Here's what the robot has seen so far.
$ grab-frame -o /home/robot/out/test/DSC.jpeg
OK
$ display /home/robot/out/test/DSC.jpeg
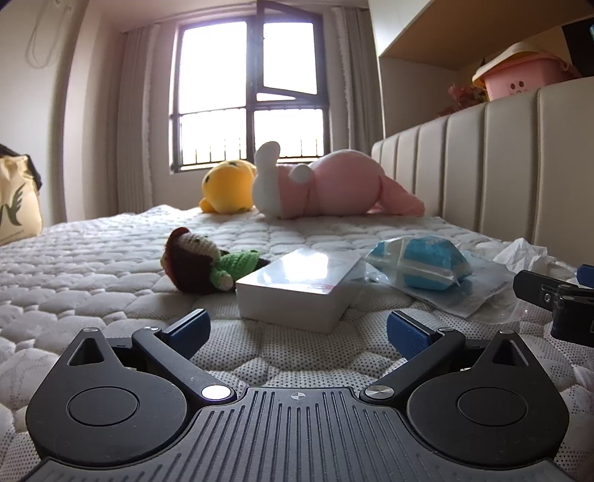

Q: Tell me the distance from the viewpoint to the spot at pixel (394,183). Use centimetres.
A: 76.6 cm
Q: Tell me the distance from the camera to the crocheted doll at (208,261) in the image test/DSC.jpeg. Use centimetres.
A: 27.8 cm
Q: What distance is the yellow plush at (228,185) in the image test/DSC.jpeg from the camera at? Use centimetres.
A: 95.8 cm
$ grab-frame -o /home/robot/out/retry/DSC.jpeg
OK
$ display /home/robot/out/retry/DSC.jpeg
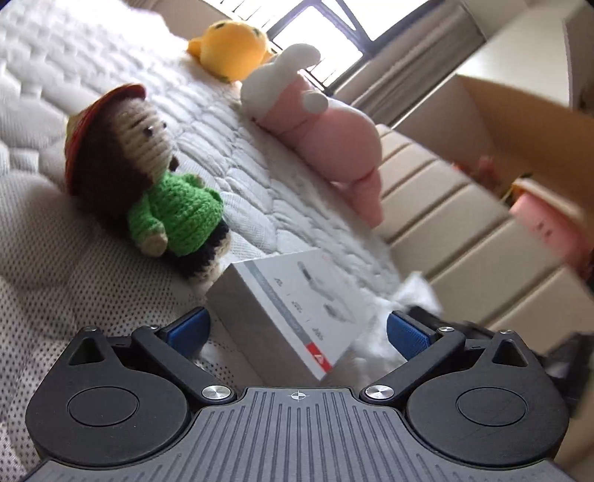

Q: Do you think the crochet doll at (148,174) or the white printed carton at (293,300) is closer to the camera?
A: the crochet doll
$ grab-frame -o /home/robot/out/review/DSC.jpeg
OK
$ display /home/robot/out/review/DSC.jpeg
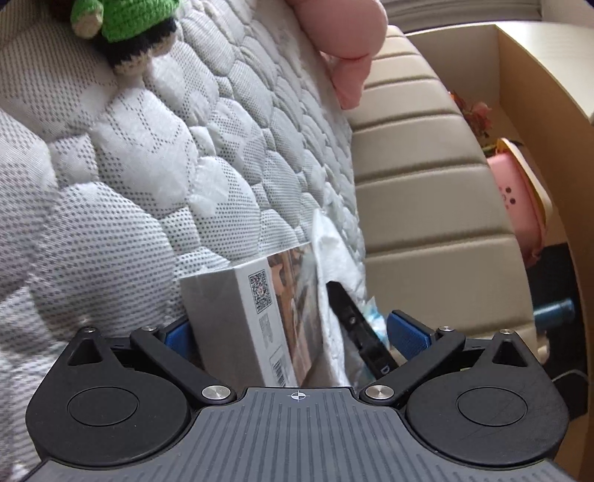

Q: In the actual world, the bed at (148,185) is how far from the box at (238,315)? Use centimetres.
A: 7.6 cm
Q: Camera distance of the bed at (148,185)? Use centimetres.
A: 12.0 cm
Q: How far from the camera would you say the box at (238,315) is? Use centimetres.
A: 11.1 cm
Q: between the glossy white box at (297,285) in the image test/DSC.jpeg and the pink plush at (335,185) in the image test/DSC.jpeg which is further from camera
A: the pink plush
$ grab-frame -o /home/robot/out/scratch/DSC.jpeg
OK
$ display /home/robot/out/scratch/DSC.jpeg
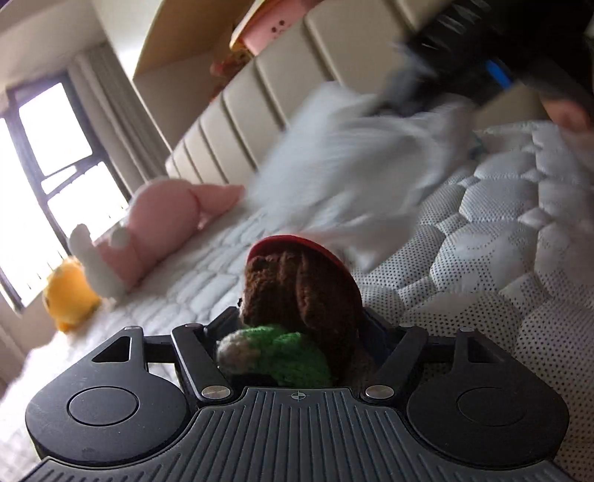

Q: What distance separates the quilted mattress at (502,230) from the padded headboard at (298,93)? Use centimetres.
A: 51.9 cm
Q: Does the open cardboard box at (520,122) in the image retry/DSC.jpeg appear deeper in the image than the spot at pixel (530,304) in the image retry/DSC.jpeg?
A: yes
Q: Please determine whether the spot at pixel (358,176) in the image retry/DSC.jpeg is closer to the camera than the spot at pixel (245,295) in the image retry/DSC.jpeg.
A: no
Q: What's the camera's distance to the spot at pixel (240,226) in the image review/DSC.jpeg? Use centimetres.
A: 18.4 cm
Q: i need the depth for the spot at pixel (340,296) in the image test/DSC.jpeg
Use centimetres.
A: 21.4 cm
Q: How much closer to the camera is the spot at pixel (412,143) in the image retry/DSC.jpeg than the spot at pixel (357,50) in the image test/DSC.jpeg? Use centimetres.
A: 88.8 cm
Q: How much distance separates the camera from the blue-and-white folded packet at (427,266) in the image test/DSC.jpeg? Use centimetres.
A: 23.2 cm
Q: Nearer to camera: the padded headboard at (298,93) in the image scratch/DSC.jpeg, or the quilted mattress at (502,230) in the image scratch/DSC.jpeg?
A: the quilted mattress
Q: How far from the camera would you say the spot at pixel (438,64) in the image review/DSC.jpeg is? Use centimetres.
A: 103.0 cm
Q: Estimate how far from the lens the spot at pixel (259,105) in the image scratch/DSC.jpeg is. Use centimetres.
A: 61.9 cm
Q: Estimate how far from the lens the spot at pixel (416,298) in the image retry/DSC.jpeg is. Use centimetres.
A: 24.4 cm
